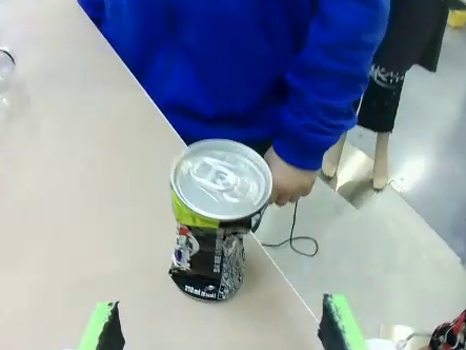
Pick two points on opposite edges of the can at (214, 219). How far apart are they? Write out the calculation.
Actual size ≈ 4.2 cm
Endpoints: (175, 219), (258, 220)
Apparent size = √((258 − 175)² + (220 − 219)²) = 83 px
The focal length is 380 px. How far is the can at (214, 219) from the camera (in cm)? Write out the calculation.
Distance from the camera = focal length × actual size ÷ apparent size = 380 × 4.2 ÷ 83 = 19.2 cm
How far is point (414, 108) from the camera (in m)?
1.958
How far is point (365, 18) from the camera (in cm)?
36.0
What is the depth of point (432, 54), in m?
1.065
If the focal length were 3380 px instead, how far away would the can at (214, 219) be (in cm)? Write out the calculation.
Distance from the camera = focal length × actual size ÷ apparent size = 3380 × 4.2 ÷ 83 = 171.0 cm
